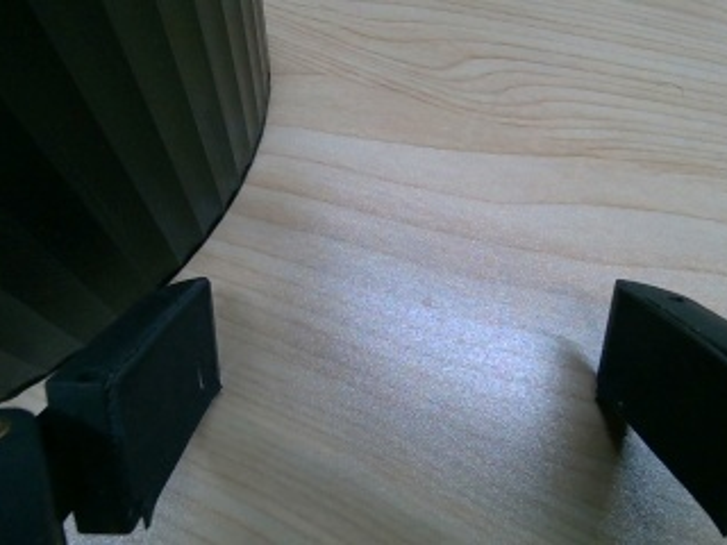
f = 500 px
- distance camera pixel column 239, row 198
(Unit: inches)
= 4.9
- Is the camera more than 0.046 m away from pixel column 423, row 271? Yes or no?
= Yes.
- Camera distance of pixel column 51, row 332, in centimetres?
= 9.2
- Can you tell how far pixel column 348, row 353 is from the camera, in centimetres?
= 10.5
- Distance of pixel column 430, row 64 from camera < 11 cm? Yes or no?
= No.
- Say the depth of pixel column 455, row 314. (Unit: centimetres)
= 10.9
